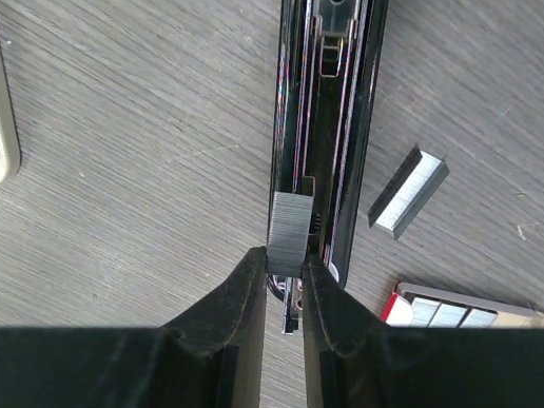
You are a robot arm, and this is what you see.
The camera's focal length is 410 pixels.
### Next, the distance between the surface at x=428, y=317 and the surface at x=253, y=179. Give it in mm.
102 mm

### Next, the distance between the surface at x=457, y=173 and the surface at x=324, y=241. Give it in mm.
58 mm

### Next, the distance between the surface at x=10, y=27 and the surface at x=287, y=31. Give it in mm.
99 mm

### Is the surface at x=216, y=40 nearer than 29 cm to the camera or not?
yep

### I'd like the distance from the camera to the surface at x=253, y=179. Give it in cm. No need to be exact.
17 cm

